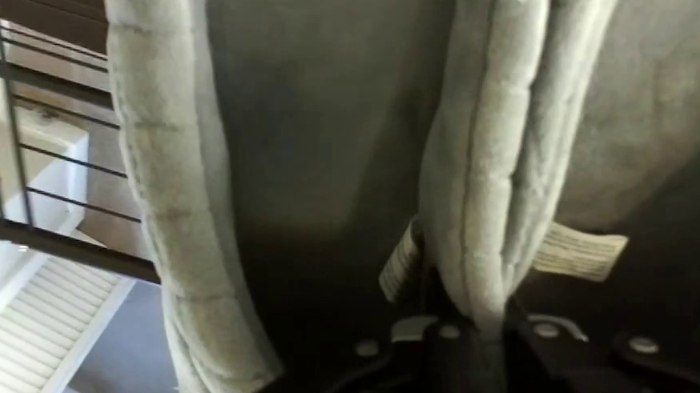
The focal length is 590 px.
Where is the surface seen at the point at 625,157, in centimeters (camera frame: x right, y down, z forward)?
(6.9, -1.0, 14.6)

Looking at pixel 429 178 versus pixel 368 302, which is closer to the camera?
pixel 429 178

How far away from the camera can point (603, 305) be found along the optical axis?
0.166 m

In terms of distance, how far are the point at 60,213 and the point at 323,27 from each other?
1.622 metres

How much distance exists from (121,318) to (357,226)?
1918mm

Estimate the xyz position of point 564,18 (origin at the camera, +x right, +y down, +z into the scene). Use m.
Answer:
(0.042, -0.035, 0.116)

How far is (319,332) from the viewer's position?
0.565 ft

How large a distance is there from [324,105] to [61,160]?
149.9 centimetres

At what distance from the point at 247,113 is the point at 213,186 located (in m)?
0.023

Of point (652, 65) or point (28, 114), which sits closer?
point (652, 65)

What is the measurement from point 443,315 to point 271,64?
0.238ft

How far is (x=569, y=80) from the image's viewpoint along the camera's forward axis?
0.120 m

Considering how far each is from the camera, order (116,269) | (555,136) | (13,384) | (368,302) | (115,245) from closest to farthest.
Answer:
(555,136) → (368,302) → (116,269) → (13,384) → (115,245)

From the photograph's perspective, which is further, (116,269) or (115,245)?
(115,245)

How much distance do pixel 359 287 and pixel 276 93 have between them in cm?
5.9

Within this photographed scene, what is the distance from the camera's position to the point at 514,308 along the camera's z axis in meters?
0.138

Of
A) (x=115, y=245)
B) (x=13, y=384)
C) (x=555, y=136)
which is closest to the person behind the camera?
(x=555, y=136)

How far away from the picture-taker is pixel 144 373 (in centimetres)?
203.9

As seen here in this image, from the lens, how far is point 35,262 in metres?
1.550

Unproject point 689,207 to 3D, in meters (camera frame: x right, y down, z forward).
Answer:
(0.088, 0.003, 0.152)

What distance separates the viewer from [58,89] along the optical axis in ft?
1.624

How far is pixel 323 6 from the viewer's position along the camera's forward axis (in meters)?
0.135

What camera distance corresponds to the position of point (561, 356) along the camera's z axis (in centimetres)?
11.5
